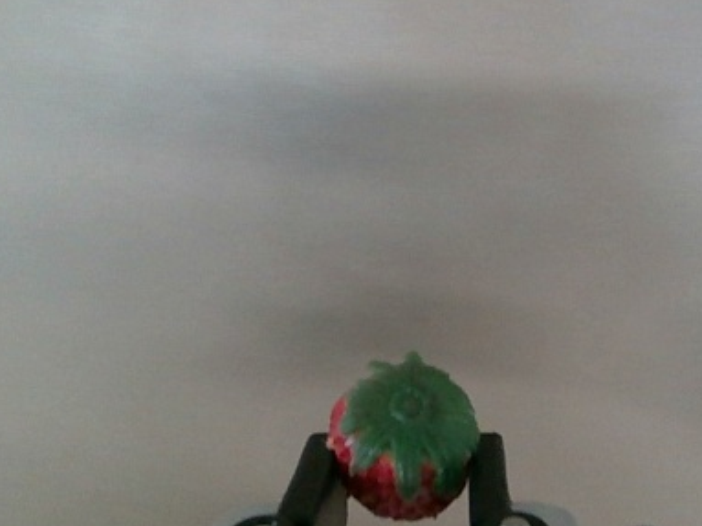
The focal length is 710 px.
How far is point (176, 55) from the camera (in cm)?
28.8
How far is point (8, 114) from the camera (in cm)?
31.1
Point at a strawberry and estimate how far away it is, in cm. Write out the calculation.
Pixel: (404, 438)
Edges: (354, 496), (457, 383)
Size in the image = √((457 - 354)² + (496 - 383)²) = 153 px
Actual size ≈ 3.1 cm
Depth = focal length · actual size / size in the image = 710 · 3.1 / 153 = 14.4 cm
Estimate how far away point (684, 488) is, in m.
0.261
